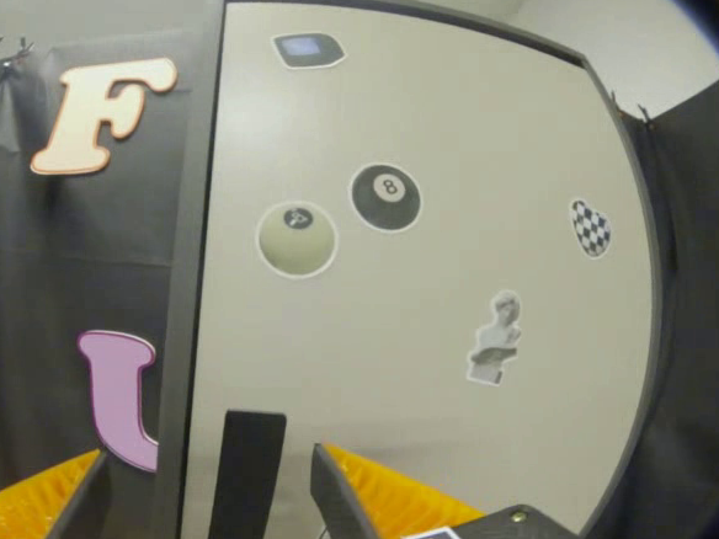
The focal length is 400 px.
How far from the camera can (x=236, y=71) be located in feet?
0.765

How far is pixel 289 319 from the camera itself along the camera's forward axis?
213 mm

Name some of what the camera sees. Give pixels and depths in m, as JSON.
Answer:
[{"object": "small dark square", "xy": [308, 49], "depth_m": 0.249}, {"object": "black eight ball", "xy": [385, 197], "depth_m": 0.239}, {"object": "dark vertical handle", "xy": [243, 499], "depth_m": 0.186}, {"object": "cabinet door", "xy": [424, 330], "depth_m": 0.229}, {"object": "pale ball", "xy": [297, 239], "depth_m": 0.221}]

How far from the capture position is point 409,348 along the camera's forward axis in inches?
8.86

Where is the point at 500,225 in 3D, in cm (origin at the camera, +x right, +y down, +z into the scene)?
(9.5, -3.3, 25.5)

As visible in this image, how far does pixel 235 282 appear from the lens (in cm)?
20.9

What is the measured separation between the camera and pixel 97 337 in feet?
1.697

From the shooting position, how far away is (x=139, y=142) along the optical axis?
585 millimetres

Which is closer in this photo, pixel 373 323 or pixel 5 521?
pixel 5 521

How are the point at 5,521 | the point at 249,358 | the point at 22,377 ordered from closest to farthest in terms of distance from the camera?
1. the point at 5,521
2. the point at 249,358
3. the point at 22,377

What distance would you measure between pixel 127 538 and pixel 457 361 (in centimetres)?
66.6

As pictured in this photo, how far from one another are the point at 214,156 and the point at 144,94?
1.818ft

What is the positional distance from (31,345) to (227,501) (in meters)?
0.556

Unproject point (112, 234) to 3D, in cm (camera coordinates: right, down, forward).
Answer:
(-38.4, -7.1, 55.1)

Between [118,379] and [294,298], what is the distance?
1.562 ft

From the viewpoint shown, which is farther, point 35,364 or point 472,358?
point 35,364

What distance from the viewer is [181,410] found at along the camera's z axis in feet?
0.616

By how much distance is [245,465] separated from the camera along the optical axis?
19.1 centimetres
